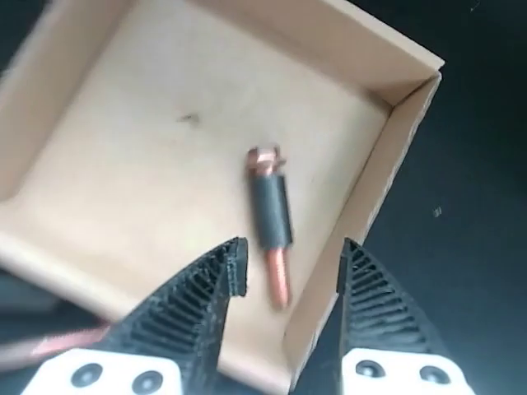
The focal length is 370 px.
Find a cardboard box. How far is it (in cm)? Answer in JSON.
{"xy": [136, 103], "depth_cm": 19.0}
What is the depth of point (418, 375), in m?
0.075
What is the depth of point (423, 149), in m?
0.209
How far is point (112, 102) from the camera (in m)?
0.189
